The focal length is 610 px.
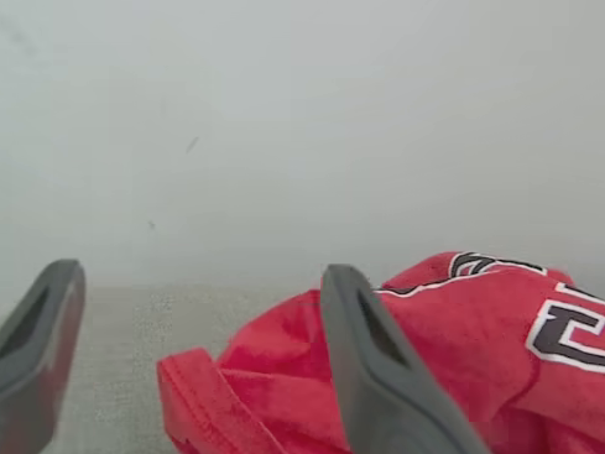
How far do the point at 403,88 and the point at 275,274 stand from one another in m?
0.24

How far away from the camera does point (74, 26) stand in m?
0.49

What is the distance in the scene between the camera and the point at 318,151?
62.0cm

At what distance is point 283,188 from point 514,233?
0.963 feet

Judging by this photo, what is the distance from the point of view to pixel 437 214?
0.70m

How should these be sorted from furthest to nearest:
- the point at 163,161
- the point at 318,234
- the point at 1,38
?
the point at 318,234, the point at 163,161, the point at 1,38

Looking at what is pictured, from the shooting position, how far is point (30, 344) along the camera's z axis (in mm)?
85

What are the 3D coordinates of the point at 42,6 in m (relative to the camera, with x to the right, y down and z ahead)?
(-0.215, -0.184, 0.477)

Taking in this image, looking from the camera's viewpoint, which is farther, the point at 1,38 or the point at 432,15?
the point at 432,15

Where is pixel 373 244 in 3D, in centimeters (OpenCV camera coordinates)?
(7.7, 2.0, 69.9)

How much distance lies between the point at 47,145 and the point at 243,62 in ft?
0.64

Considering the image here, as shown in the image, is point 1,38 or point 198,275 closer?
point 1,38

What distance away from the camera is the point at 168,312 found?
0.38 meters

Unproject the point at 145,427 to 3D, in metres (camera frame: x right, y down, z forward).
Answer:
(-0.076, 0.097, 0.282)

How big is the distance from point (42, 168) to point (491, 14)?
0.45 metres

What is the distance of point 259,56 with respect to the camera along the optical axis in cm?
55.3

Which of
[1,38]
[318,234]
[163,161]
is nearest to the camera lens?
[1,38]

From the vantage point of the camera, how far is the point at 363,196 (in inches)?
26.04

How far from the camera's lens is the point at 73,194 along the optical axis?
564mm

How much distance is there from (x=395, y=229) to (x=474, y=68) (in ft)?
0.61

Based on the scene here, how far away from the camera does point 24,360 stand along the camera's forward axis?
8.1 cm

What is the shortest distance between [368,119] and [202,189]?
0.18m

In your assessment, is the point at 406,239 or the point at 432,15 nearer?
the point at 432,15
